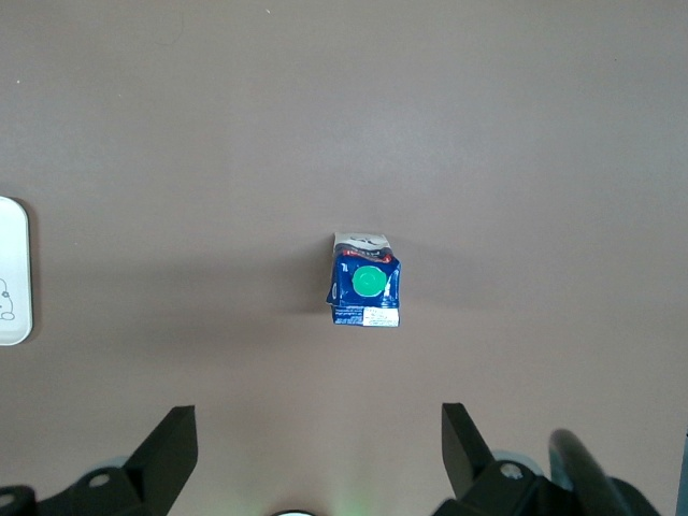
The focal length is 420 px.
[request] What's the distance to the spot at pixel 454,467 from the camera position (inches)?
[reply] roughly 5.1 in
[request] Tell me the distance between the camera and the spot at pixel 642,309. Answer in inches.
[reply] roughly 26.2 in
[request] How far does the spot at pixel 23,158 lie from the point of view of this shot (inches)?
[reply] roughly 23.0 in
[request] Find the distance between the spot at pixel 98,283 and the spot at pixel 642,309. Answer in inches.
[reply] roughly 33.6 in
